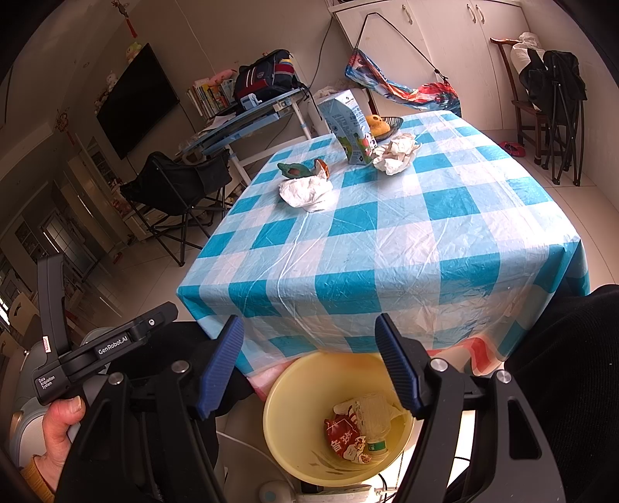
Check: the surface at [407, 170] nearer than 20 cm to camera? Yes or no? no
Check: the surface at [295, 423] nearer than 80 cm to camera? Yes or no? yes
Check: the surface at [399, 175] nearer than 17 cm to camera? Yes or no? no
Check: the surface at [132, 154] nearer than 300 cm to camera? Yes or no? yes
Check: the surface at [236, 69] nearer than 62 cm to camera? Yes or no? no
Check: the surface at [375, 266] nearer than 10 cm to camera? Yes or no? no
